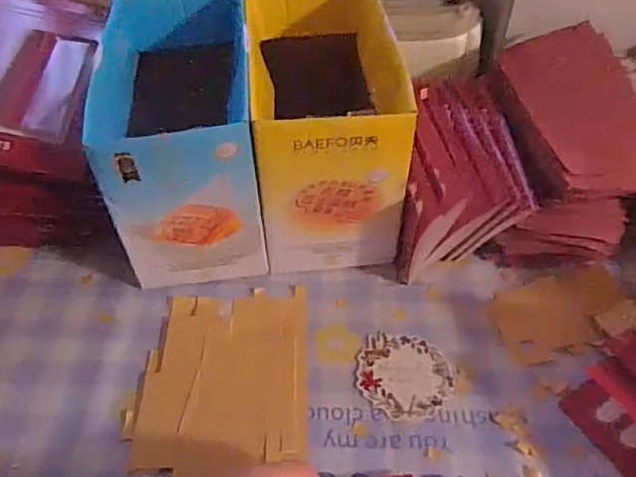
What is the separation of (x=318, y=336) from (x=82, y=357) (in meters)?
0.184

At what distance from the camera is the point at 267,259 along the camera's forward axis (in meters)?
0.468

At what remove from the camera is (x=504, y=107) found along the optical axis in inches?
20.35

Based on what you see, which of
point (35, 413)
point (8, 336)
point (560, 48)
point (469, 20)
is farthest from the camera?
point (469, 20)

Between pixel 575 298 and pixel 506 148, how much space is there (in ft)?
0.439

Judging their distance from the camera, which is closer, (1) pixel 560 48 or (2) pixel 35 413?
(2) pixel 35 413

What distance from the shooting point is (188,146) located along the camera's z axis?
372mm

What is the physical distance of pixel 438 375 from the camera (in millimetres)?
420

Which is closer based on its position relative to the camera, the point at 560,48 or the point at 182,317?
the point at 182,317

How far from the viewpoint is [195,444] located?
38.0 centimetres

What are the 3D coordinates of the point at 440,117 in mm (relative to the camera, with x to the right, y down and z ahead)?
(109, -108, 507)

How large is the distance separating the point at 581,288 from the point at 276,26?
35.3 cm

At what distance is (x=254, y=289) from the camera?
1.548 ft

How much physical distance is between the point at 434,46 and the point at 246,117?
276mm

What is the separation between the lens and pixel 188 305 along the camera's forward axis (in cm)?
46.2

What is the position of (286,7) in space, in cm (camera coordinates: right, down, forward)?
(-3.0, -21.6, 52.4)

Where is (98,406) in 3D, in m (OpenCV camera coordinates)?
(-0.160, 0.122, 0.402)

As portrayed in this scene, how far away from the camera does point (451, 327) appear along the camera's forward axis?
0.449m

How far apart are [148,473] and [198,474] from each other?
0.033m

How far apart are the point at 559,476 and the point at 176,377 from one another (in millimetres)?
270

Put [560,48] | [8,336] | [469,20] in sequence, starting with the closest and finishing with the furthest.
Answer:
[8,336] < [560,48] < [469,20]

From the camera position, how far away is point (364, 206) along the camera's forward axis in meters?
0.431
